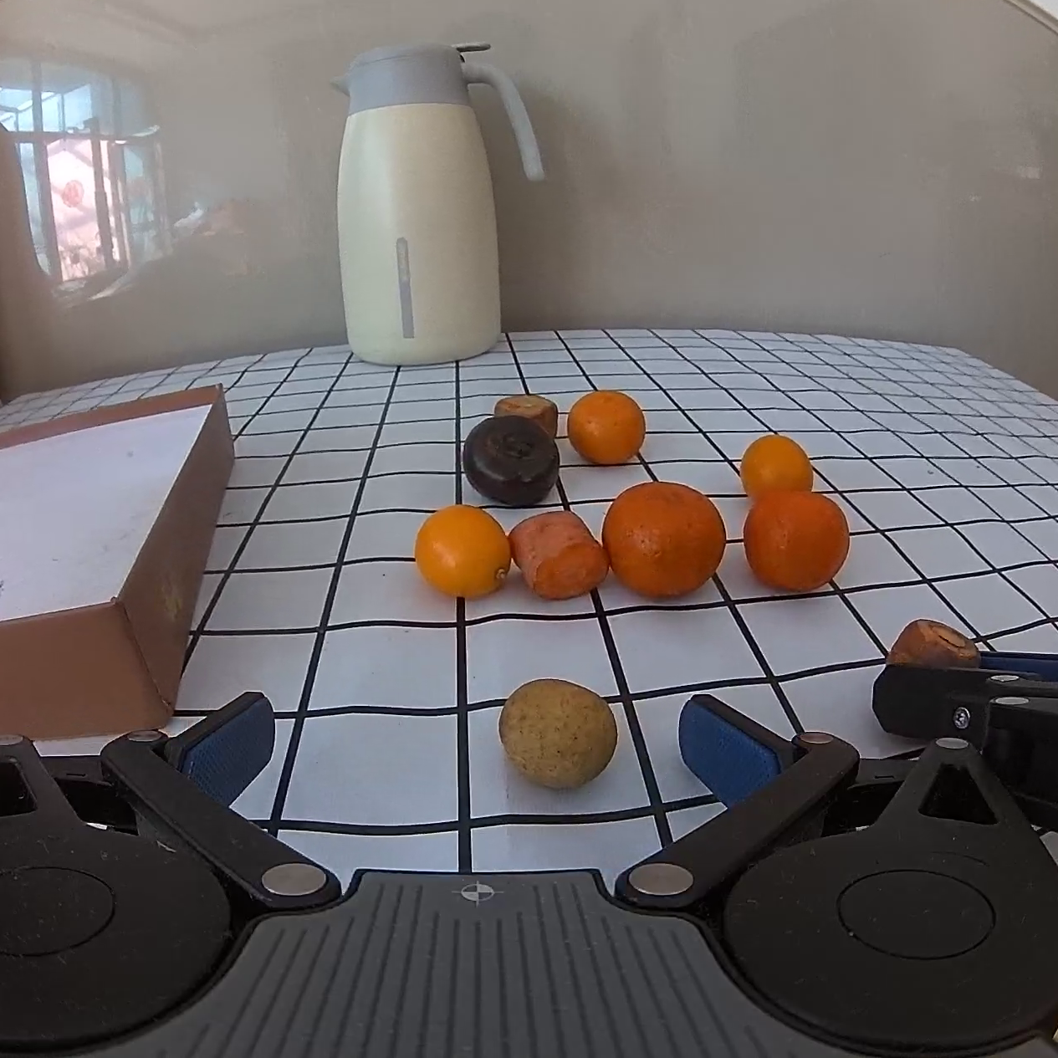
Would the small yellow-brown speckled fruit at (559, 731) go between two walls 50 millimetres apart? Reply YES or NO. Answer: YES
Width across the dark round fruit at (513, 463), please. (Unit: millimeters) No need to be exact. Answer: It's about 43 millimetres across.
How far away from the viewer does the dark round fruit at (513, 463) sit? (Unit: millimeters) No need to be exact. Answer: About 267 millimetres from the camera.
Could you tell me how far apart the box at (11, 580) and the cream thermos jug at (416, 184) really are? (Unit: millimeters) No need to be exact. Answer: Estimated: 384 millimetres.
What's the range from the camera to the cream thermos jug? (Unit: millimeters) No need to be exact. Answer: Around 416 millimetres.
